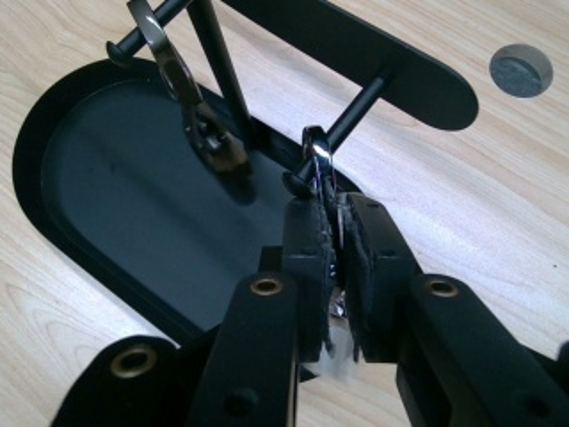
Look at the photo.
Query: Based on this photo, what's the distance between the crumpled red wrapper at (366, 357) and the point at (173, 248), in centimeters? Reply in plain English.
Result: I don't see any crumpled red wrapper in this image.
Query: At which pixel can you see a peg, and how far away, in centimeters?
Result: (349, 121), 10.1 centimetres
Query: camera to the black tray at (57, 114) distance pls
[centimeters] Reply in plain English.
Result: I'd estimate 31.9 centimetres.
